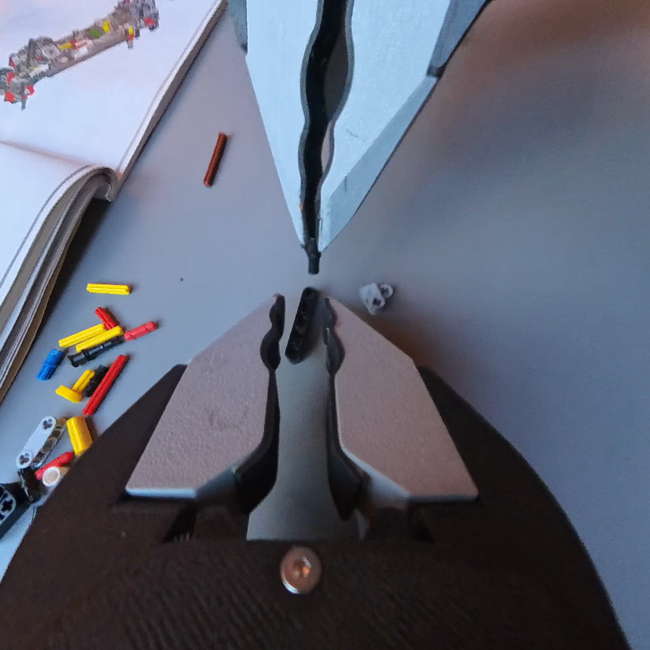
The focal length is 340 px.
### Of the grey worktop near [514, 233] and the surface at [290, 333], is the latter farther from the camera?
no

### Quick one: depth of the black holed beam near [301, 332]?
16.4 cm

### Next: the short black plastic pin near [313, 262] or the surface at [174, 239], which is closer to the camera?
the short black plastic pin near [313, 262]

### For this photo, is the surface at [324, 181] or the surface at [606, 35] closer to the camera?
the surface at [324, 181]

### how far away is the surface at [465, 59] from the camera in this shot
24.3 cm

